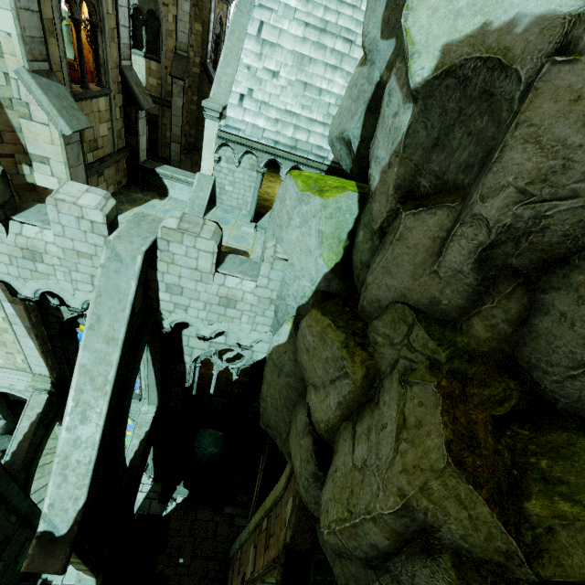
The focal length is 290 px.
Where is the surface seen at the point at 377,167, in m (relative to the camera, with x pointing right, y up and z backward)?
(1.43, 2.08, -4.89)

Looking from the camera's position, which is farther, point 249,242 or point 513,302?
point 249,242

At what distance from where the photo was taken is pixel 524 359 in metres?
3.68

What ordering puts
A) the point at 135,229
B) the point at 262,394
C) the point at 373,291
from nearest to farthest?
the point at 373,291 < the point at 135,229 < the point at 262,394

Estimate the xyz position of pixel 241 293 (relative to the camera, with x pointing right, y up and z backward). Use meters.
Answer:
(-1.33, -0.04, -7.68)

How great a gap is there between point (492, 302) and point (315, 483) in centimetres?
423

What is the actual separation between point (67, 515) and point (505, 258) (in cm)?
1026

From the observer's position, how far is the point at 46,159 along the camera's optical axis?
7672 mm

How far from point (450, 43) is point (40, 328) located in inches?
533

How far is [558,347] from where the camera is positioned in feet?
11.0

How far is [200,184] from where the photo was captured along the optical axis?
38.9 ft

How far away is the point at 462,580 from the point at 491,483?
956mm

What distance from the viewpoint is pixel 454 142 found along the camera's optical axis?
13.2 feet

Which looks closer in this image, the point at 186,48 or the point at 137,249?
the point at 137,249

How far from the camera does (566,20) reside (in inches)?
112

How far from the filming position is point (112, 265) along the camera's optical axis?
6508 mm

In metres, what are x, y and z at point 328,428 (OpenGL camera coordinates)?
(0.67, -2.53, -5.45)

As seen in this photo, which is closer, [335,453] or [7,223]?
[335,453]

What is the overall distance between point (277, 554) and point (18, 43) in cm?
1388

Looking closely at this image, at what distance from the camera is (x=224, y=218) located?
1222 cm

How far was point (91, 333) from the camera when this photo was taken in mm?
6566

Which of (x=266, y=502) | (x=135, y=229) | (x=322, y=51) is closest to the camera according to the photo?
(x=135, y=229)

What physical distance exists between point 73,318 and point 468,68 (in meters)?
12.8
